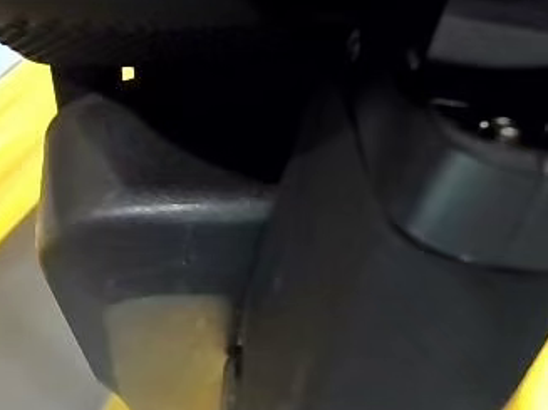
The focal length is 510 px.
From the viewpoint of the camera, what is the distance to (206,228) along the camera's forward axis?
7.6 cm

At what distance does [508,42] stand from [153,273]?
0.06 m

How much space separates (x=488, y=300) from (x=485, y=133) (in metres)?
0.02

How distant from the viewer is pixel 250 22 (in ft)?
0.20

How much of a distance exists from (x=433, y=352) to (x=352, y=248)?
0.059ft

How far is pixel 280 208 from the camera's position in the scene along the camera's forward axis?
0.07 m

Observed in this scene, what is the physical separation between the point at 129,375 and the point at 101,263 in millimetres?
26

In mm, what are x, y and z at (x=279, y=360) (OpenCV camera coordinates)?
(0, 23, 79)

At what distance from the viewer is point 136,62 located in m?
0.07

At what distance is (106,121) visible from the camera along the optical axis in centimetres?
7.8

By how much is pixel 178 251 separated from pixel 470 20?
0.05 metres

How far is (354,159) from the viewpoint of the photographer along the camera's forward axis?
0.06 meters

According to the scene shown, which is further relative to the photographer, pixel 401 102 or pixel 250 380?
pixel 250 380

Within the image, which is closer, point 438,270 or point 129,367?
point 438,270

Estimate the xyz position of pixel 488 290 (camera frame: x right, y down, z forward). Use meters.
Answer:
(0.025, 0.010, 0.066)

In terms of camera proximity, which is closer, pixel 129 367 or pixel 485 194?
pixel 485 194

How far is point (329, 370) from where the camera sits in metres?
0.07

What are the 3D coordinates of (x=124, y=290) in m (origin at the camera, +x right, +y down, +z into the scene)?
(-0.024, 0.014, 0.080)

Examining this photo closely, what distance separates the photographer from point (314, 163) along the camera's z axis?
0.225ft

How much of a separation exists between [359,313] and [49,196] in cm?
5.0

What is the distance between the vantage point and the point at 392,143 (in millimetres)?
60
